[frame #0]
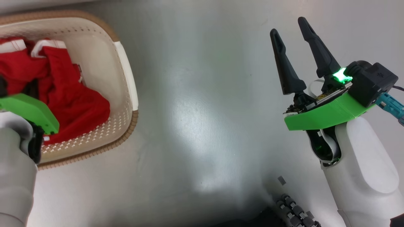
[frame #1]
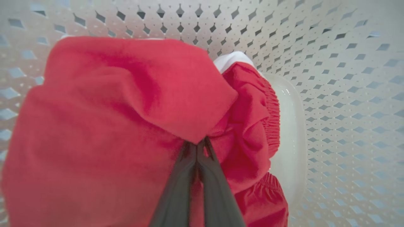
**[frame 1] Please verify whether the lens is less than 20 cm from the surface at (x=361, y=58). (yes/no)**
yes

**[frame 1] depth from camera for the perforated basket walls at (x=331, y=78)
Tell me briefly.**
About 11 cm from the camera.

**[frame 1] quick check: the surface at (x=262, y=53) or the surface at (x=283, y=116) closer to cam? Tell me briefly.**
The surface at (x=262, y=53) is closer to the camera.

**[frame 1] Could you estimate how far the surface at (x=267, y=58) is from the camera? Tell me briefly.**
The surface at (x=267, y=58) sits about 13 cm away.

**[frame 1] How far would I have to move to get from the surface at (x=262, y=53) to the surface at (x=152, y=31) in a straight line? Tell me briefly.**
Close to 9 cm.

